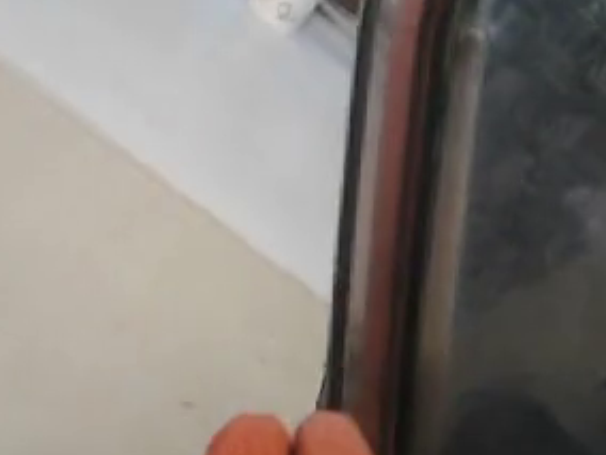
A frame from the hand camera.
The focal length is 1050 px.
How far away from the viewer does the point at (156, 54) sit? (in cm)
~109.5 centimeters
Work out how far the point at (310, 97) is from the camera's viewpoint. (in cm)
~131.6 centimeters
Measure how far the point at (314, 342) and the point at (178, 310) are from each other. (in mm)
~135 millimeters
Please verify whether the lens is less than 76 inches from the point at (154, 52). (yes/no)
yes
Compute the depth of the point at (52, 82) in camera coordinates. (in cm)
~89.3 centimeters
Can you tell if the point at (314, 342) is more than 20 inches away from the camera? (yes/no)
yes
